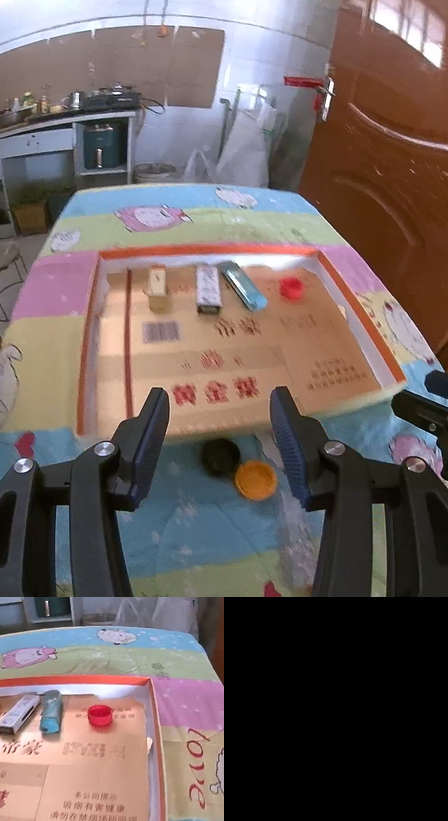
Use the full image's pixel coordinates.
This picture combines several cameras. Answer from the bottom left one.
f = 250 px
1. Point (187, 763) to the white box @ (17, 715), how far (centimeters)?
That's roughly 21 cm.
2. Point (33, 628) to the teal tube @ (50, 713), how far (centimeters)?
That's roughly 163 cm.
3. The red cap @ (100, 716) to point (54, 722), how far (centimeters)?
That's roughly 6 cm.
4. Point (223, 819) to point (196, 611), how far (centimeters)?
That's roughly 140 cm.
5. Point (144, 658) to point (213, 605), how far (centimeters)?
That's roughly 125 cm.
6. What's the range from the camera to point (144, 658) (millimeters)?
Its depth is about 468 mm.
